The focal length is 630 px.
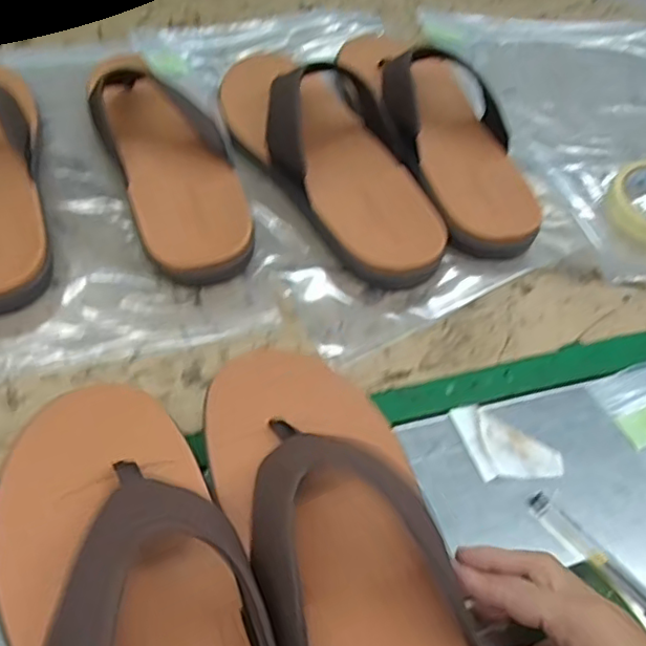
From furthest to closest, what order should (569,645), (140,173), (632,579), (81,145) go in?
1. (81,145)
2. (140,173)
3. (632,579)
4. (569,645)

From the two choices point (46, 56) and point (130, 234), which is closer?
point (130, 234)

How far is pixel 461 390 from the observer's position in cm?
43.9

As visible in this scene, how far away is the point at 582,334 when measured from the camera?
476 mm

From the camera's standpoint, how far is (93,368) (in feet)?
1.41

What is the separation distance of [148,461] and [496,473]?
213mm

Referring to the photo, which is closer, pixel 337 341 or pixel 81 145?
pixel 337 341

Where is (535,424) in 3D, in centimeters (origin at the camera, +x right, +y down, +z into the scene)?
(14.1, 6.7, 41.9)

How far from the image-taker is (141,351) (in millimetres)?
437

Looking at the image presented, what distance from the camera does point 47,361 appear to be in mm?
424

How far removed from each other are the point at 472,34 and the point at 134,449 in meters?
0.56

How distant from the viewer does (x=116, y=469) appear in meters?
0.34

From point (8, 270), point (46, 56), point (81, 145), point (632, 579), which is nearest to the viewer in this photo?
point (632, 579)

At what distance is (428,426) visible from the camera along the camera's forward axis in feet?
1.36

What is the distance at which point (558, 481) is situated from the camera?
0.40m

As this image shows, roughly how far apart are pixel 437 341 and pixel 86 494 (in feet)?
0.85

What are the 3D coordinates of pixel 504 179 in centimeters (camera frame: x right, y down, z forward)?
(15.6, -12.3, 54.0)

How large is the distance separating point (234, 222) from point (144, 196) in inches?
2.90

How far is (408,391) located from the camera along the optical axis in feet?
1.43

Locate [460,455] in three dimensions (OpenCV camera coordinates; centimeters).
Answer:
(8.9, 8.5, 40.4)

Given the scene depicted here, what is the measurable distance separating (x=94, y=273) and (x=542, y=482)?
13.73 inches

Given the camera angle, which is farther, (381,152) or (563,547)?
(381,152)

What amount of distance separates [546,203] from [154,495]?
430mm
